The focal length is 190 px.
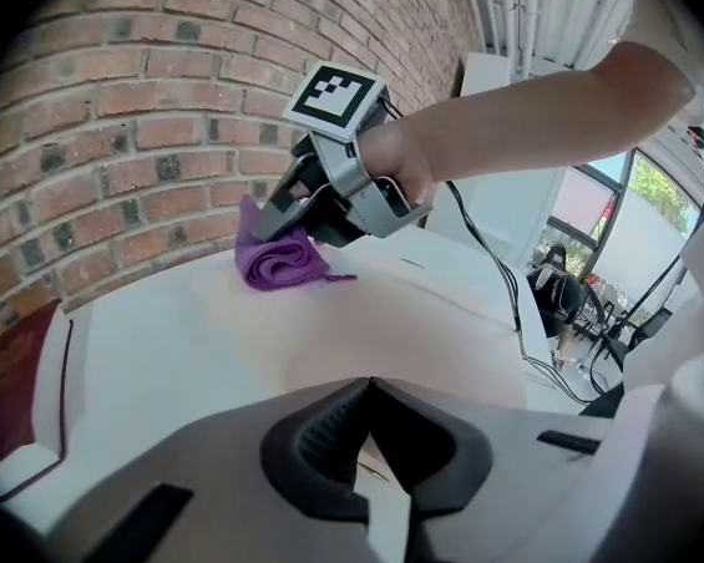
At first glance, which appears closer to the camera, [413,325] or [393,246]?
[413,325]

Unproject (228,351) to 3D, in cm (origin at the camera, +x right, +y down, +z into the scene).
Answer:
(-13.0, 7.2, 17.3)

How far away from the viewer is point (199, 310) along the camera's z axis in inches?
8.40

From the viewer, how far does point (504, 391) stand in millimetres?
158

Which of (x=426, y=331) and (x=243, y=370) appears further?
(x=426, y=331)

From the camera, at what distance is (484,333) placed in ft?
0.80

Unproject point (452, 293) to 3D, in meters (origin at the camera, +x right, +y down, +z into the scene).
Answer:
(0.195, 0.022, 0.335)

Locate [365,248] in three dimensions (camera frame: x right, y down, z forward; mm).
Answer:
(33, -82, 462)

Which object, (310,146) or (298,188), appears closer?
(310,146)

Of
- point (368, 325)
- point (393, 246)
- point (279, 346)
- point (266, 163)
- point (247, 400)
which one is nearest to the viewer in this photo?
point (247, 400)

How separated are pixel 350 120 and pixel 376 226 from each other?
3.55 inches

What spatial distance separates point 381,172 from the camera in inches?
6.12

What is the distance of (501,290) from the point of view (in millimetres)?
381

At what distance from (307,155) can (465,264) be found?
503mm

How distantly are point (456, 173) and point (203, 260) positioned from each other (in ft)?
1.38

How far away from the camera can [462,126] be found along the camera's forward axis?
0.371 ft

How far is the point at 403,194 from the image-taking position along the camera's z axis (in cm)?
16.6

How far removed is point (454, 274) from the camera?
1.360 ft

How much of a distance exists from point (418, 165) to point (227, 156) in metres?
0.35

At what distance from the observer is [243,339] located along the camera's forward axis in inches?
7.49

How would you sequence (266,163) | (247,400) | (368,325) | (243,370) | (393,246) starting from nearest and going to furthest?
(247,400)
(243,370)
(368,325)
(266,163)
(393,246)

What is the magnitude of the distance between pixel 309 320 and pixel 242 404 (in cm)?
11.9

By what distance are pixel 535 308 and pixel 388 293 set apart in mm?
389
